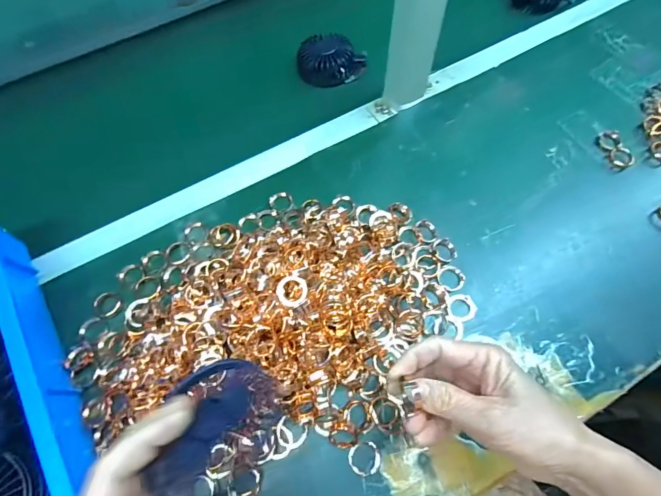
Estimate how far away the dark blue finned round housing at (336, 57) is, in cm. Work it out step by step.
Edges: (296, 60), (367, 60)
Real size: about 10.6 cm
Size in pixels = 367 - 296 = 71 px
Focal length: about 370 px
Depth = focal length * real size / size in pixels = 370 * 10.6 / 71 = 55.2 cm
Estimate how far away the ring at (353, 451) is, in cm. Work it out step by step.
Edges: (363, 441), (363, 477)
Real size: about 3.3 cm
Size in pixels = 477 - 441 = 36 px
Depth = focal length * real size / size in pixels = 370 * 3.3 / 36 = 33.9 cm
